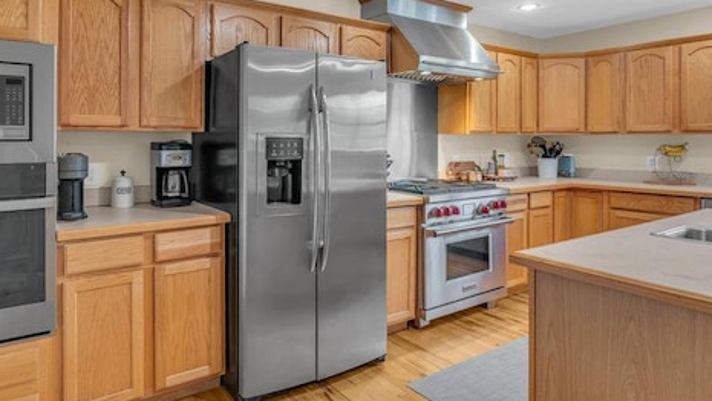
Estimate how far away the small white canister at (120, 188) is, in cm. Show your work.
Opposite edges: (122, 169), (121, 208)
True span ≈ 22.7 cm
Apparent span = sqrt((122 - 121)^2 + (208 - 169)^2) = 39 px
Focal length ≈ 470 px
Distance from the camera = focal length * true span / apparent span = 470 * 22.7 / 39 = 273.6 cm
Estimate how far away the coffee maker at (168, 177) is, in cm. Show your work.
Opposite edges: (171, 140), (171, 206)
True span ≈ 39.1 cm
Apparent span = 206 - 140 = 66 px
Distance from the camera = focal length * true span / apparent span = 470 * 39.1 / 66 = 278.4 cm
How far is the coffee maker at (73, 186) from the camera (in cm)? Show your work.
Opposite edges: (73, 152), (73, 220)
True span ≈ 34.1 cm
Apparent span = 220 - 152 = 68 px
Distance from the camera = focal length * true span / apparent span = 470 * 34.1 / 68 = 235.7 cm
